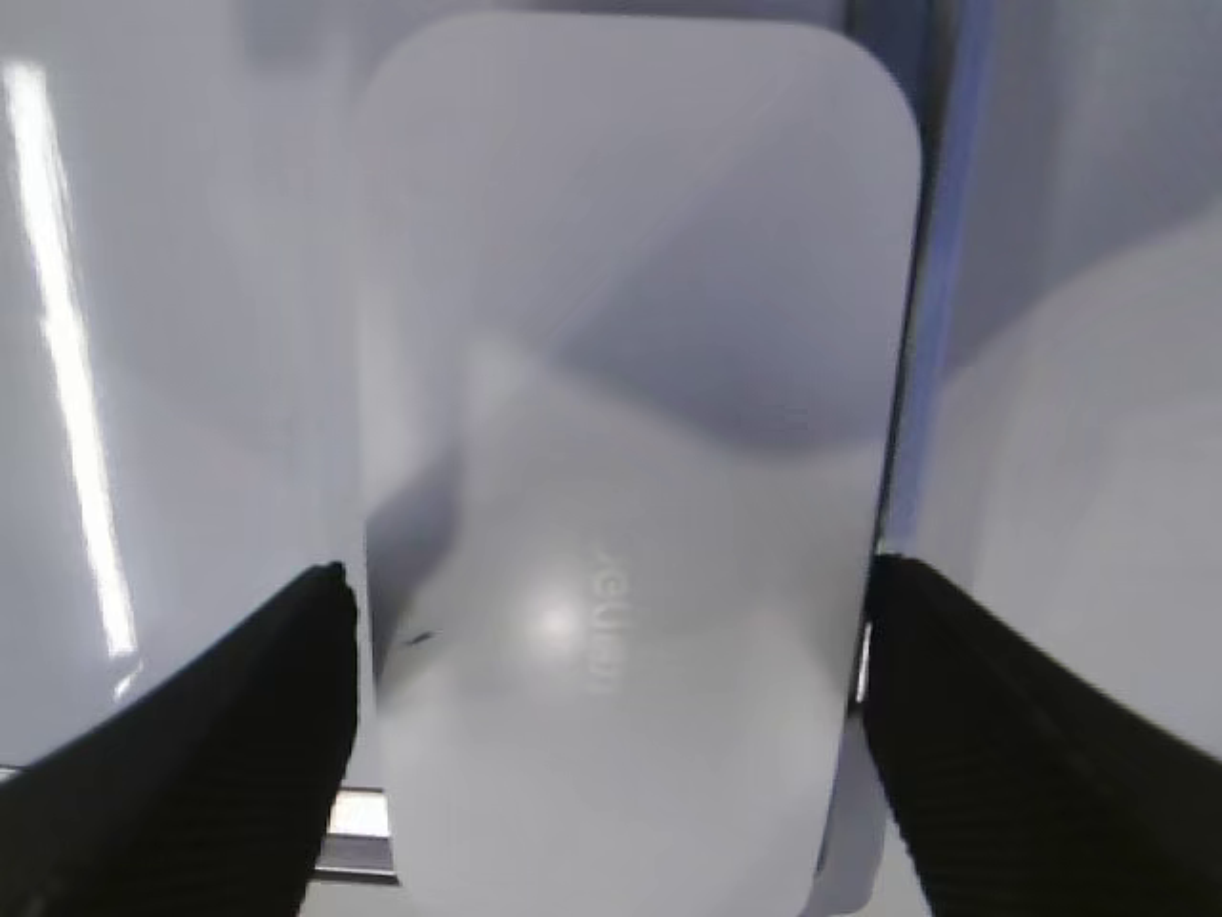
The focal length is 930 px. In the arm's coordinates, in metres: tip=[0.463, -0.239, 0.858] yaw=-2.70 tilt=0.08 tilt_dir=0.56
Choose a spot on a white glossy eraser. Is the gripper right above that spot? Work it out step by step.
White glossy eraser: pixel (631, 442)
Going straight down, the gripper lands at: (606, 620)
Gap right in the picture ≈ 0.003 m
Gap up in the picture ≈ 0.026 m
Picture right, in the arm's axes = (cos(yaw), sin(yaw)) = (cos(-2.70), sin(-2.70)) = (-0.904, -0.427)
Picture up, in the arm's axes = (-sin(yaw), cos(yaw)) = (0.427, -0.904)
Move = gap right × picture right + gap up × picture up = 0.003 × (-0.904, -0.427) + 0.026 × (0.427, -0.904) = (0.008, -0.025) m
Goal = tip + move = (0.463, -0.239) + (0.008, -0.025) = (0.471, -0.264) m
Distance to move = √(0.008² + (-0.025)²) = 0.026 m
Lined up (within 0.02 m)? 0.026 ≥ 0.02, so no
